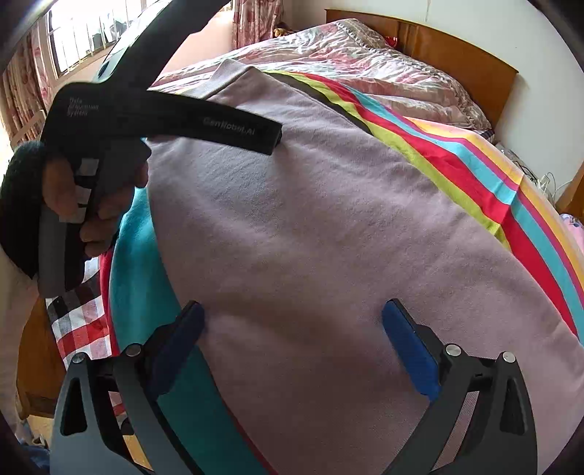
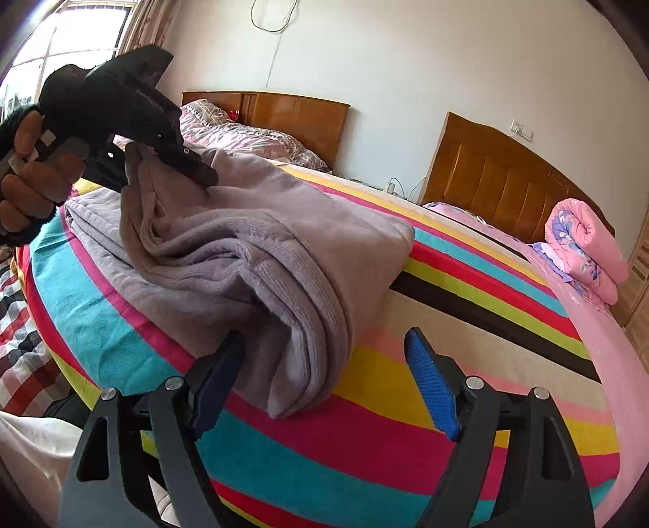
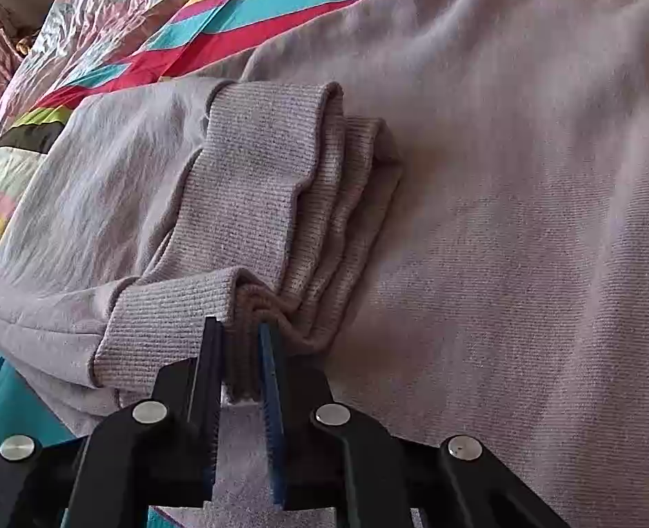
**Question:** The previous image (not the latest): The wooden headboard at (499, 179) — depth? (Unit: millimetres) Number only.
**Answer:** 1170

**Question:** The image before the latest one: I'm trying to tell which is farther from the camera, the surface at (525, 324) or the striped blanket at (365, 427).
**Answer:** surface at (525, 324)

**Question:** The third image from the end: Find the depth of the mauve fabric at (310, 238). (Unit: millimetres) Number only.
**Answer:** 131

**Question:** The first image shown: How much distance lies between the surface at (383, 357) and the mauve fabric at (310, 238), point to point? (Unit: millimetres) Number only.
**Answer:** 77

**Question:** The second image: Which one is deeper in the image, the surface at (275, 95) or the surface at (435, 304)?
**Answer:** surface at (275, 95)

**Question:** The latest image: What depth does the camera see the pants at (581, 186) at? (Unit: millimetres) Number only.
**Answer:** 123

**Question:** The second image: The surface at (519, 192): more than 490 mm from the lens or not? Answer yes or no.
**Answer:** yes

